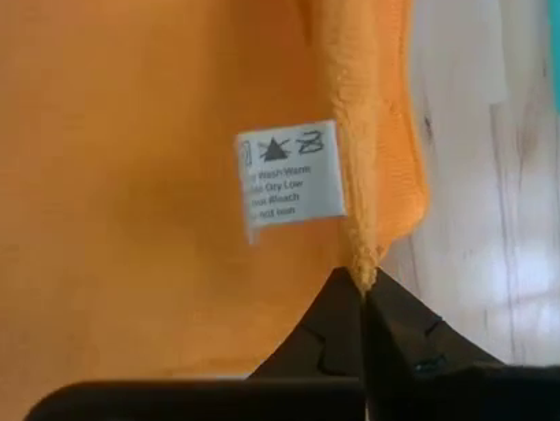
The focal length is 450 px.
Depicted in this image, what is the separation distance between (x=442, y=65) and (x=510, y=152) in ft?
0.252

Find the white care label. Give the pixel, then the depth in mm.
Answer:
(292, 177), 105 mm

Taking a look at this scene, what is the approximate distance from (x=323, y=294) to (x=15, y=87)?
0.288ft

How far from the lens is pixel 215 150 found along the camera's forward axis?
135mm

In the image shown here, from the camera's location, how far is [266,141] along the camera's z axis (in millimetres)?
105

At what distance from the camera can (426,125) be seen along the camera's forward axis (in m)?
0.202

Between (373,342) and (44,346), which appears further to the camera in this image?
(44,346)

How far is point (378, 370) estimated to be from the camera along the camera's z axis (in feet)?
0.260

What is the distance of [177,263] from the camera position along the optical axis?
0.134 metres

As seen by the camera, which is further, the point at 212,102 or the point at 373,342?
the point at 212,102

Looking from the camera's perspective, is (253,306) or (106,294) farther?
(253,306)

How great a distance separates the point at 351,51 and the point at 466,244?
0.154m

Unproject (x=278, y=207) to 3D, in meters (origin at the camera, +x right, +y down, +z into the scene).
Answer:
(0.000, -0.001, 0.106)

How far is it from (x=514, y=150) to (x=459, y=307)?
0.097m

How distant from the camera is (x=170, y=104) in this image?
128 millimetres

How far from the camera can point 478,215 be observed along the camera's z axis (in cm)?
23.2

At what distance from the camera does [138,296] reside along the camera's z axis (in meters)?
0.129

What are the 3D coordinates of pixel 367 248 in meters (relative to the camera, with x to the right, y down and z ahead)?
(0.020, 0.009, 0.102)
